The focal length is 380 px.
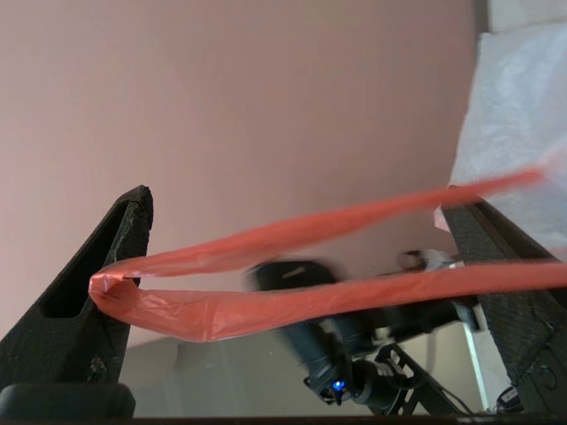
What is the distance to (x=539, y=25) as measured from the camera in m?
0.79

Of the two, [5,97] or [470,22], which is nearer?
[5,97]

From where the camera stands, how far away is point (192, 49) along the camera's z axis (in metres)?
0.75

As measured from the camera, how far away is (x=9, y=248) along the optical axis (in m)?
0.72

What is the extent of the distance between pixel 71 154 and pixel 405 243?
0.75 meters

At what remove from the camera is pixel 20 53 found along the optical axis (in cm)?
67.4

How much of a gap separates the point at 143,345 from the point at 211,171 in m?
0.47

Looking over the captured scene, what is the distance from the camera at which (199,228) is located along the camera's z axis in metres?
0.81

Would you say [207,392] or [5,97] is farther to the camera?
[207,392]

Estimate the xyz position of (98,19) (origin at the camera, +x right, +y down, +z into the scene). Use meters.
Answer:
(-0.345, -0.361, 0.697)

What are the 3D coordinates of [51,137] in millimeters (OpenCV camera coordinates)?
(-444, -144, 710)

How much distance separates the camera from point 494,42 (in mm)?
872

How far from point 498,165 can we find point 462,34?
1.094 ft

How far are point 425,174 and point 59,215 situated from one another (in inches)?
31.83

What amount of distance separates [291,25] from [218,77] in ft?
0.62

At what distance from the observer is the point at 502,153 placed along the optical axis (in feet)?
2.60

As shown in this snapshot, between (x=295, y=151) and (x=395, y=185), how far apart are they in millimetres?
256

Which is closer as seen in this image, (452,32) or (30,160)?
(30,160)

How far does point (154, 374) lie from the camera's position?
92.5cm

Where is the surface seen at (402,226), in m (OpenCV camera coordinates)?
(0.278, 0.034, 0.906)

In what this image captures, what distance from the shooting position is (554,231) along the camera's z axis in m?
0.68
